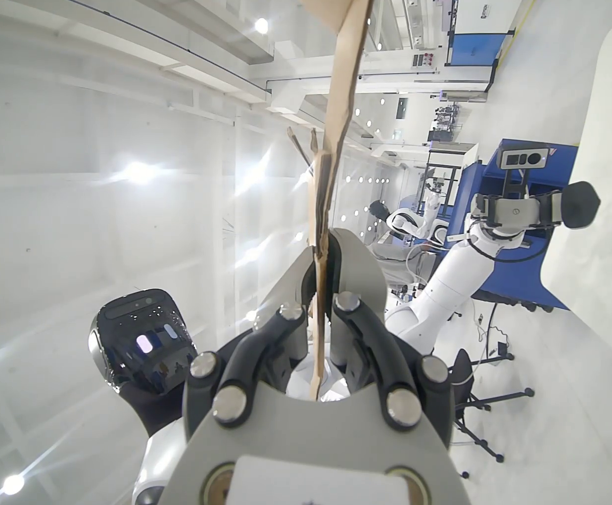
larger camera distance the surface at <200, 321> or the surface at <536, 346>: the surface at <200, 321>
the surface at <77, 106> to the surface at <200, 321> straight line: 3.4 m
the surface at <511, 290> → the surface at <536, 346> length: 0.9 m
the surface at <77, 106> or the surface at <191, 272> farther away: the surface at <191, 272>
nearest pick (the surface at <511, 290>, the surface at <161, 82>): the surface at <511, 290>
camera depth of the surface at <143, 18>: 2.7 m
